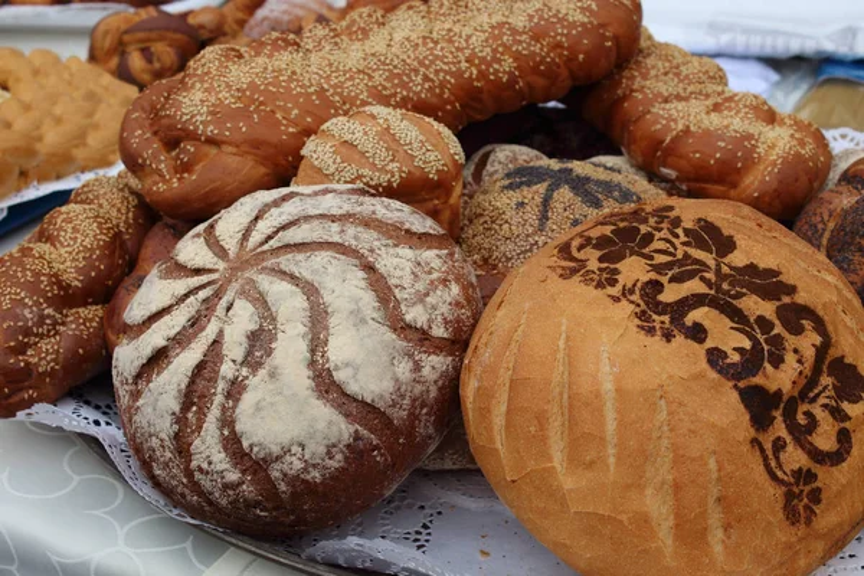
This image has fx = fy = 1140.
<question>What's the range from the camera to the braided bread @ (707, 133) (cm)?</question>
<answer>85.7 centimetres.</answer>
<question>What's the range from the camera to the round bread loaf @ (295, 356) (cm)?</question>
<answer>65.5 centimetres.</answer>
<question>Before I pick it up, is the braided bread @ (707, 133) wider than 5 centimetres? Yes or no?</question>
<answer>Yes.</answer>
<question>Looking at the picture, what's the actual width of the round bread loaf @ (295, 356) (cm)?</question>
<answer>22.5 centimetres.</answer>
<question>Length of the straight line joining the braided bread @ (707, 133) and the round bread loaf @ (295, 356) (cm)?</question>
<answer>38.3 centimetres.</answer>
